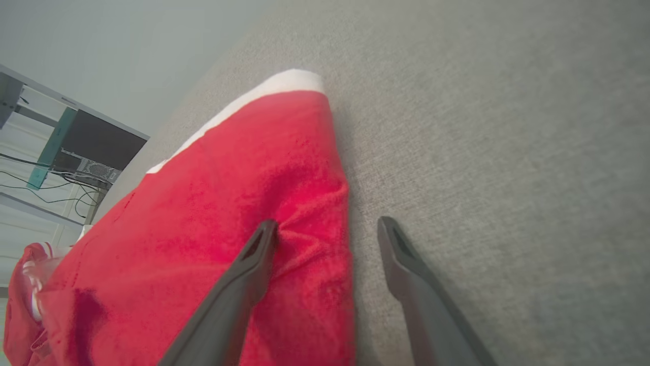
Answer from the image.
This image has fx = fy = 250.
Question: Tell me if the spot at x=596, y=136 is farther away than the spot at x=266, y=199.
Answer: no

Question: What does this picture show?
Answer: It shows a tilted close-up of red cloth with a white edge on a grey surface, with dark gripper fingers in front and a dark panel and some cables in the background.

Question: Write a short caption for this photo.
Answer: A robot gripper reaches toward red fabric lying on a plain grey surface.

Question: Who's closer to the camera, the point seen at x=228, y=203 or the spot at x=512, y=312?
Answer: Pretty sure it's the spot at x=512, y=312.

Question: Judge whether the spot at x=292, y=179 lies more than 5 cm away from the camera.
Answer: yes

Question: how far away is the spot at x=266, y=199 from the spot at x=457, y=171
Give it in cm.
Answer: About 7.0 cm, straight-line.

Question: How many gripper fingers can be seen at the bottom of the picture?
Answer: Two fingers.

